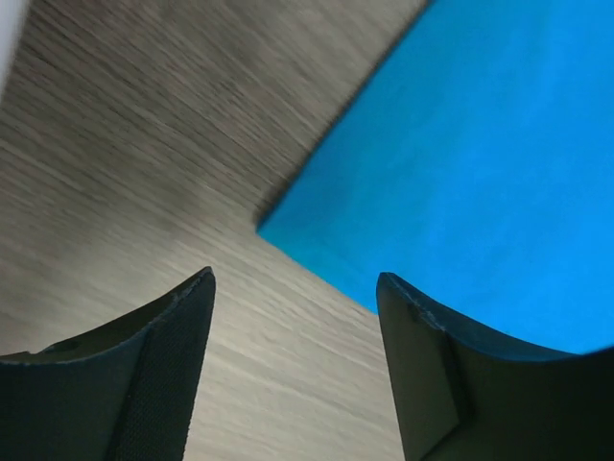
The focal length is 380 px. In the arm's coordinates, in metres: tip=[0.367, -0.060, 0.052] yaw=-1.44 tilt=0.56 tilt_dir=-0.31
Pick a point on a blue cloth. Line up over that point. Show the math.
Blue cloth: pixel (461, 180)
Spot straight below the gripper: (281, 246)
Offset right in the picture ≈ 0.092 m
Offset up in the picture ≈ 0.028 m
Picture right, in the arm's axes = (cos(yaw), sin(yaw)) = (cos(-1.44), sin(-1.44)) = (0.130, -0.991)
Picture up, in the arm's axes = (-sin(yaw), cos(yaw)) = (0.991, 0.130)
Move = offset right × picture right + offset up × picture up = 0.092 × (0.130, -0.991) + 0.028 × (0.991, 0.130) = (0.040, -0.088) m
Target = tip + move = (0.367, -0.060) + (0.040, -0.088) = (0.407, -0.148) m
Length of the move = √(0.040² + (-0.088)²) = 0.097 m
Already lined up (within 0.02 m)? 0.097 ≥ 0.02, so no
